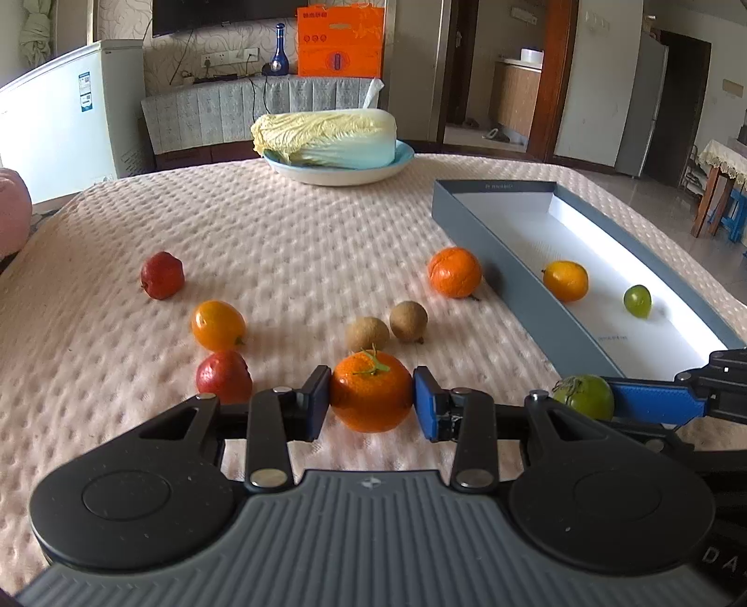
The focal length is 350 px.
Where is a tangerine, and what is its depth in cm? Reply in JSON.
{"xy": [369, 386], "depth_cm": 13.5}
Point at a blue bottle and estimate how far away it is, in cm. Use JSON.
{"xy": [278, 66], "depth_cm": 155.8}
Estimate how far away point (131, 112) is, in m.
1.34
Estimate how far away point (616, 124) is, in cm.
225.1
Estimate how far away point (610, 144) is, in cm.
238.9
